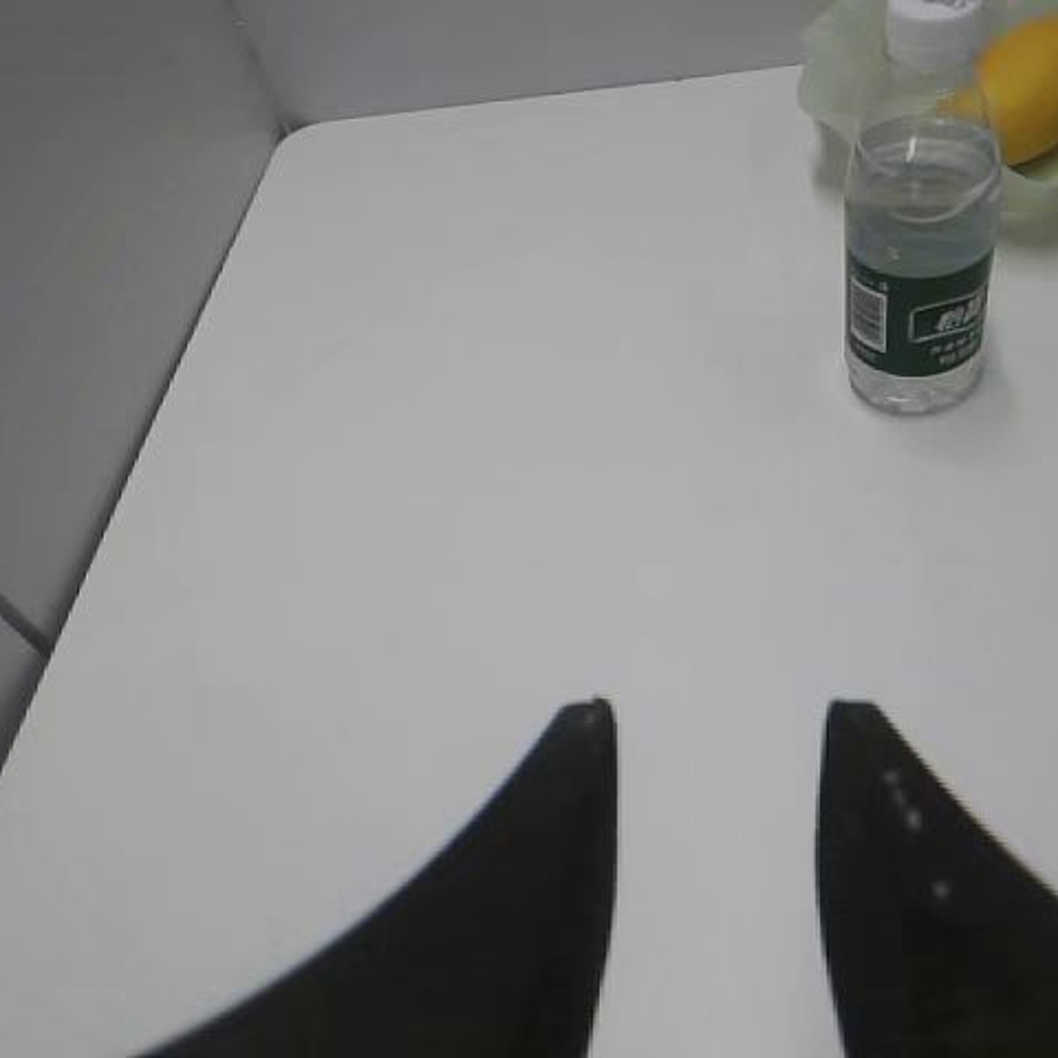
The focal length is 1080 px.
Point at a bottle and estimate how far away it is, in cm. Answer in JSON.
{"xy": [926, 164], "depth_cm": 39.3}
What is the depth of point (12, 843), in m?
0.387
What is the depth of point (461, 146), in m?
0.667
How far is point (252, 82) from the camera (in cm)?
66.8
